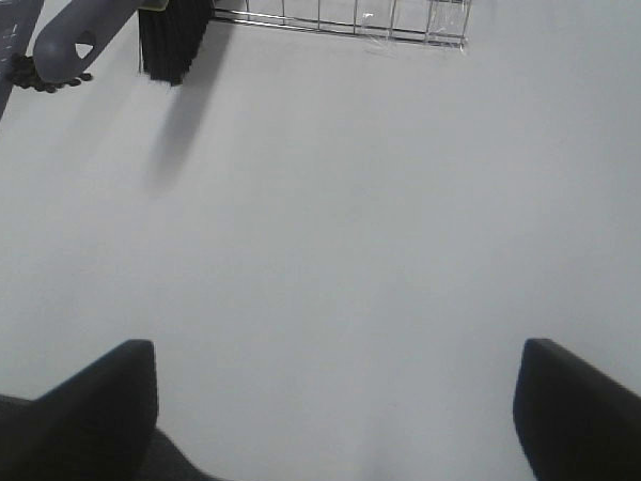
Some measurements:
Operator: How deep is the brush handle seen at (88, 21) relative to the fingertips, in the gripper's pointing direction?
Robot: about 0.271m
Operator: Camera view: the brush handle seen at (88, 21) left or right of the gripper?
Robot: left
